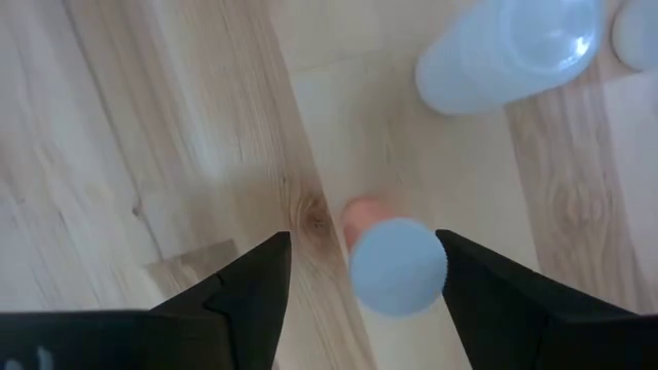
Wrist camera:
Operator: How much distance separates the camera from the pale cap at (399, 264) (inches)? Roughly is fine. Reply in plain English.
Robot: In this image, the depth of the pale cap at (399, 264) is roughly 3 in.
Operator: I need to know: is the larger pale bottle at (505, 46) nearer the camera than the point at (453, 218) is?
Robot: Yes.
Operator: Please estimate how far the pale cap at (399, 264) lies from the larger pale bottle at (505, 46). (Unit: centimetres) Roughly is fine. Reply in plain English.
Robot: As the crow flies, the pale cap at (399, 264) to the larger pale bottle at (505, 46) is 6 cm.
